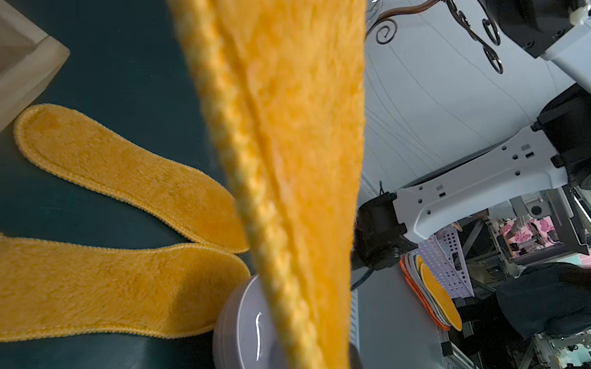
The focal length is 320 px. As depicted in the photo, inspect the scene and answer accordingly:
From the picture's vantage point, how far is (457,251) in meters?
0.99

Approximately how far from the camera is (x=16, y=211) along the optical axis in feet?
0.80

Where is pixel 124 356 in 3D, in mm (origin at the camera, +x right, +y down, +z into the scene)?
(-125, 120, 256)

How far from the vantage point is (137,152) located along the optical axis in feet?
1.07

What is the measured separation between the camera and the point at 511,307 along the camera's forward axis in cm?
223.1

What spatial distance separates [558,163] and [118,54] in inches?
19.53

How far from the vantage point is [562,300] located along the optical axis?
6.587ft

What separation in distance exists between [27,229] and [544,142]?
0.49m

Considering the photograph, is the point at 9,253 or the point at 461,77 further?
the point at 461,77

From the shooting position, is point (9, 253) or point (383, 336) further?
point (383, 336)

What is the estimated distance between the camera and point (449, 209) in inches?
15.62

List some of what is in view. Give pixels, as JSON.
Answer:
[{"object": "hanging orange insole", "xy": [272, 104]}]

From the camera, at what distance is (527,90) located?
0.60 metres

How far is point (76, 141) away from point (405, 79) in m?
0.55

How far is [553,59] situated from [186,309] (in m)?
0.34

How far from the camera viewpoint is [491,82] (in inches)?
23.63

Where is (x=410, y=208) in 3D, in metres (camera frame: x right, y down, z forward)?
(0.161, 0.030, 0.426)

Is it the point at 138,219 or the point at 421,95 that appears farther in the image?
the point at 421,95
